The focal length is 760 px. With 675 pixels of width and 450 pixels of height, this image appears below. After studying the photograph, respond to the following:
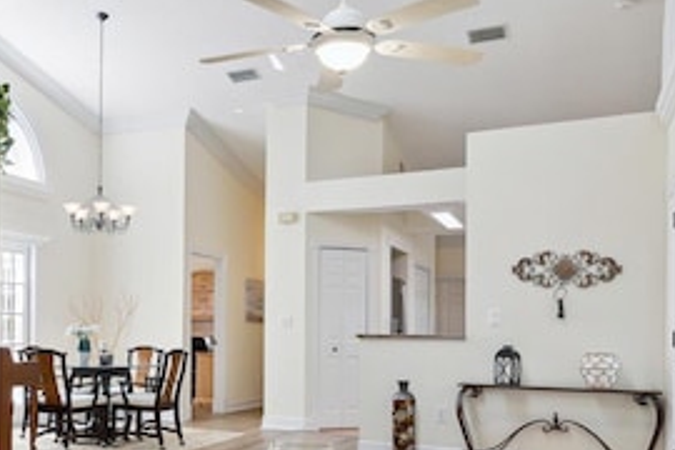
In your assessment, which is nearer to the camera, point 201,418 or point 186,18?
point 186,18

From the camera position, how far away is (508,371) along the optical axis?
6.12m

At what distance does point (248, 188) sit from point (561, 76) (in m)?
4.45

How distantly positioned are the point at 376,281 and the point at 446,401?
2587 millimetres

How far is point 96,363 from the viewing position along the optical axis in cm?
689

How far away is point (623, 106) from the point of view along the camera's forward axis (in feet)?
29.1

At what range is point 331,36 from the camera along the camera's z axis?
3.49 m

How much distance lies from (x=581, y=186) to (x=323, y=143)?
3.23m

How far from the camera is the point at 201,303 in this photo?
407 inches

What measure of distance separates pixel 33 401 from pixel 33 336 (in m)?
2.26

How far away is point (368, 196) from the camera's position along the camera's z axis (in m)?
8.01

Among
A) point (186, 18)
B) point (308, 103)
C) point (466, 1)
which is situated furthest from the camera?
point (308, 103)

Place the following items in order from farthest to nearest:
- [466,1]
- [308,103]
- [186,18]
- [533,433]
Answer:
1. [308,103]
2. [186,18]
3. [533,433]
4. [466,1]

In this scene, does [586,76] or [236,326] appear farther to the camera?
[236,326]

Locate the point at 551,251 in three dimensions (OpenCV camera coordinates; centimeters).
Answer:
(157, 24, 624)

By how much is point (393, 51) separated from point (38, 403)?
4558 mm

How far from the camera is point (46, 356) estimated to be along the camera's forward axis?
607 centimetres

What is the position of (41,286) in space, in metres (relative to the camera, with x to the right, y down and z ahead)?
(-3.36, 0.67, 8.12)

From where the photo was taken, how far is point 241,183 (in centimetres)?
1069

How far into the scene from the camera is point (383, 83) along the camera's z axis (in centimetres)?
846

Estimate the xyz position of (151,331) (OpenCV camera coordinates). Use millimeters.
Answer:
(-2242, 1271, 8802)

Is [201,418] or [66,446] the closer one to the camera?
[66,446]

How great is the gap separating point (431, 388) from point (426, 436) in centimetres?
39
